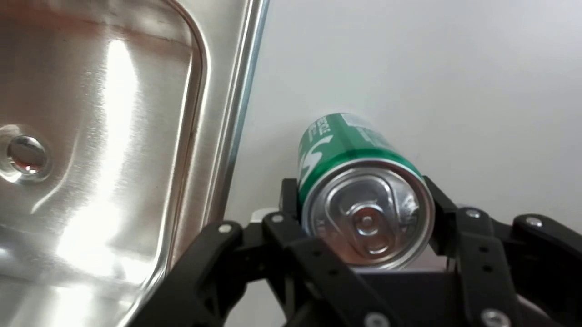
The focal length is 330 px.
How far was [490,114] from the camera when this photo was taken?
9.29 inches

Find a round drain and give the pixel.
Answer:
[27, 155]

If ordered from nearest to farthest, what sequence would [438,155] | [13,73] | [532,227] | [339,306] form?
1. [339,306]
2. [532,227]
3. [438,155]
4. [13,73]

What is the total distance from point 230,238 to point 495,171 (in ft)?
0.717

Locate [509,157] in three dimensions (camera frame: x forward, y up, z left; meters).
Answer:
(0.244, 0.005, -0.158)

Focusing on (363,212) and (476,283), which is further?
(363,212)

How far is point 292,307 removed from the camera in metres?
0.106

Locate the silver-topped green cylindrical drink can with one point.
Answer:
[340, 136]

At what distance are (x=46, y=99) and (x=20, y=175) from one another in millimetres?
92

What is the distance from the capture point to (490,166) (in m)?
0.245

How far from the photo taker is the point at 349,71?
0.756 feet

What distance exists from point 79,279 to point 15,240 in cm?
8.6

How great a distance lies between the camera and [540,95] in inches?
9.15

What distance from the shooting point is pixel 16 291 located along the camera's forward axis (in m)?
0.353

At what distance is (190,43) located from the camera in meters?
0.316

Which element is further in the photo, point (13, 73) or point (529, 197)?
point (13, 73)

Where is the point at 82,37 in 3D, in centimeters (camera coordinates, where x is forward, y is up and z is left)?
(32.0, 12.2, 20.2)

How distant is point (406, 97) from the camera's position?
0.234 m

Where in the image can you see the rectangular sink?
[225, 68]

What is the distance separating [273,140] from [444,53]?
0.430 ft
